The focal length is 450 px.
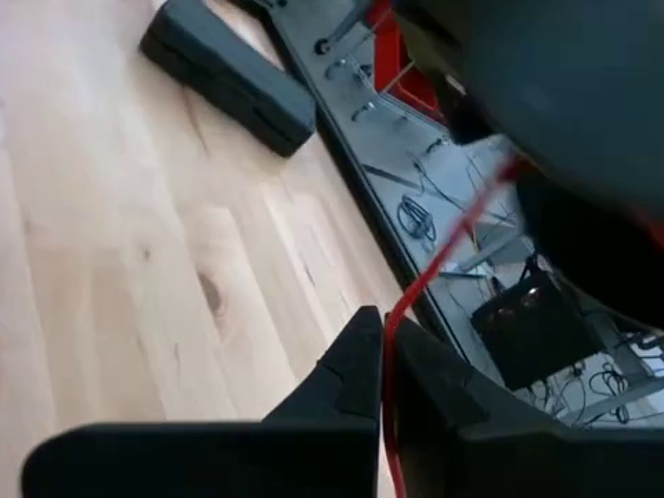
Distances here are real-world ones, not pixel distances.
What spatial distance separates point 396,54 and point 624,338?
6.963 feet

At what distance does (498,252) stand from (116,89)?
2.638 meters

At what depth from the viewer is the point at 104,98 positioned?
303mm

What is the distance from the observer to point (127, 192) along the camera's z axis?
26.9cm

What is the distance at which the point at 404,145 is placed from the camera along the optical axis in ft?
11.338

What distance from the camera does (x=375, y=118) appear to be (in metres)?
3.333

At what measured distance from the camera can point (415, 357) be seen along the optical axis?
0.078 metres

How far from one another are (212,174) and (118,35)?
0.139 metres

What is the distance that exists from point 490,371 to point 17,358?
234.9 cm

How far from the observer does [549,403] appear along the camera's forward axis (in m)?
2.369

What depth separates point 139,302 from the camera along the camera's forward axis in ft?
0.763

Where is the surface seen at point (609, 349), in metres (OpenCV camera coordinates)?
(1.331, 0.481, 2.105)

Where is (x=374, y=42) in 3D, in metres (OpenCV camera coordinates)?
(0.292, -1.427, 3.085)

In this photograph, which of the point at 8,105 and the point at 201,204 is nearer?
the point at 8,105

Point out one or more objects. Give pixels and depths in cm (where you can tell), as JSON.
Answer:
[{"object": "reddish-orange cord", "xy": [389, 321]}, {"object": "reel", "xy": [643, 125]}, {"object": "dark flat block", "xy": [228, 76], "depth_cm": 37.8}]

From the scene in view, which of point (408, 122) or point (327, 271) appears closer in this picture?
point (327, 271)

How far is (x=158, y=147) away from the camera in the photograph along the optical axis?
312 millimetres

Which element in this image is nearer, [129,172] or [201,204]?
[129,172]
